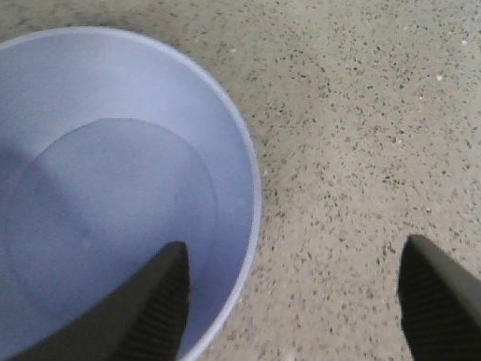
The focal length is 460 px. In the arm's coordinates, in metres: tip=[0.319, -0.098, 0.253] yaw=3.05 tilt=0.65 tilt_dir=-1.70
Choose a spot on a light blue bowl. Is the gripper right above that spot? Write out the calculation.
Light blue bowl: at (125, 154)
Where the gripper would land: (293, 279)
Offset right in the picture ≈ -0.089 m
Offset up in the picture ≈ 0.067 m
Picture right, in the arm's axes = (cos(yaw), sin(yaw)) = (cos(3.05), sin(3.05)) = (-0.996, 0.091)
Picture up, in the arm's axes = (-sin(yaw), cos(yaw)) = (-0.091, -0.996)
Move = offset right · picture right + offset up · picture up = -0.089 · (-0.996, 0.091) + 0.067 · (-0.091, -0.996) = (0.083, -0.075) m
New position = tip + move = (0.319, -0.098) + (0.083, -0.075) = (0.402, -0.173) m
Distance to move = √(0.083² + (-0.075)²) = 0.112 m
Lined up (within 0.02 m)? 0.112 ≥ 0.02, so no
